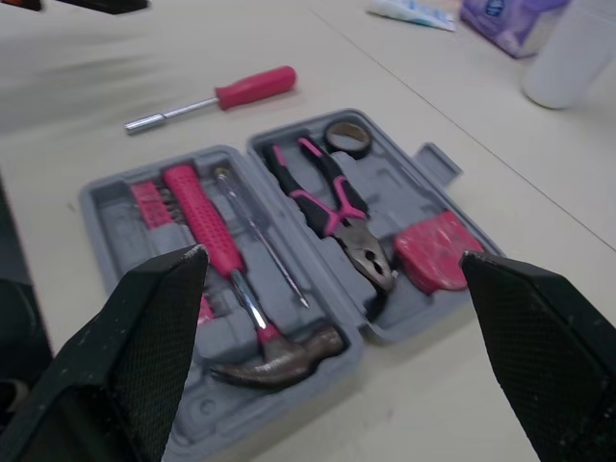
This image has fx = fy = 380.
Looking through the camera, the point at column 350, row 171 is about 306 mm away.
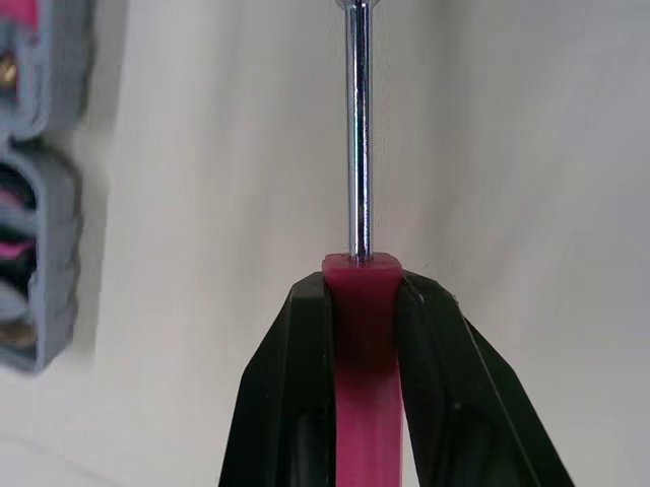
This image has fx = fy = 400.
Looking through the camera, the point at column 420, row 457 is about 71 mm away.
